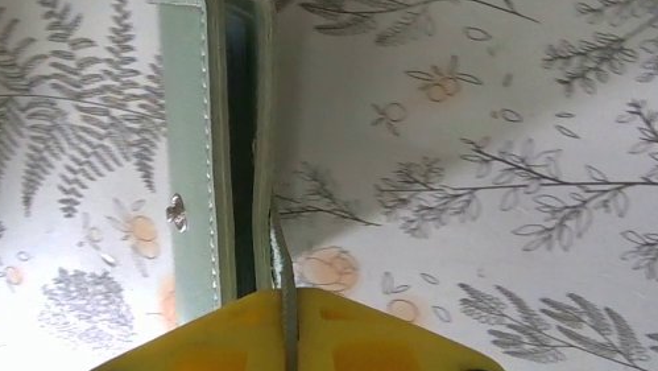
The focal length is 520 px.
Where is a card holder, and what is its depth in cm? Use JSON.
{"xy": [215, 29], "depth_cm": 13.1}
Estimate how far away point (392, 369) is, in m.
0.071
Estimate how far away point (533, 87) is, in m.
0.133
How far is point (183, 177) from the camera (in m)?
0.157
